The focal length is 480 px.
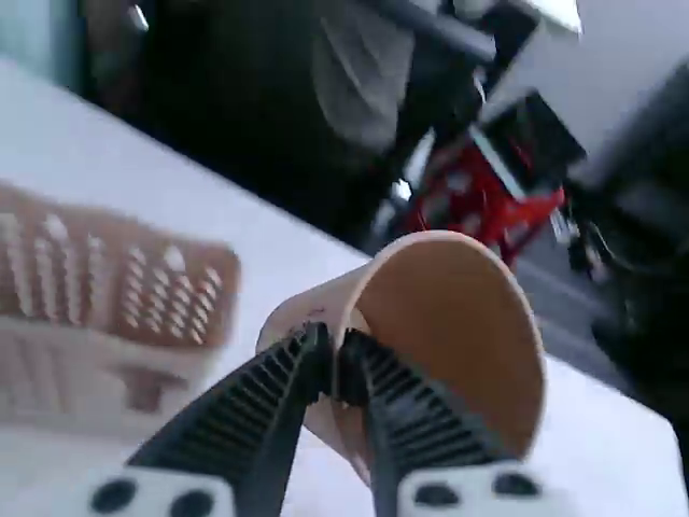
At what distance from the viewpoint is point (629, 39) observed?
1.78 meters

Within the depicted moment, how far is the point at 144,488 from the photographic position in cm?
7.2

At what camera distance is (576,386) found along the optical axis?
1.818 ft

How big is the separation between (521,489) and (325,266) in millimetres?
419

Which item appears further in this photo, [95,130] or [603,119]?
[603,119]

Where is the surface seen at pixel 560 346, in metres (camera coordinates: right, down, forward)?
(0.730, 0.308, 1.717)

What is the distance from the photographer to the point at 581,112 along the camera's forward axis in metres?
2.02

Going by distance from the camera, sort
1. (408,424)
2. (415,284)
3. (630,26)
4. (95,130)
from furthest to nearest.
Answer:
(630,26) → (95,130) → (415,284) → (408,424)

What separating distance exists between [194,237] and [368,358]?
366 millimetres

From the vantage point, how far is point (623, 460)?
0.53 m

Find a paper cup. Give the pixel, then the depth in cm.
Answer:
(463,323), 18.7 cm

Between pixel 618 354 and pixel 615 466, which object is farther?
pixel 618 354

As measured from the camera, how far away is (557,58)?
1.91 meters

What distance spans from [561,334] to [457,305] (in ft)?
5.69

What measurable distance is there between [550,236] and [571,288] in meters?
0.23

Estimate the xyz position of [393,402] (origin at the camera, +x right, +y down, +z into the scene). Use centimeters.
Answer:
(0.8, 2.9, 9.9)

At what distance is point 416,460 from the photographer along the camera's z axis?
8.3 centimetres

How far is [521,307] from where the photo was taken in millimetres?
169
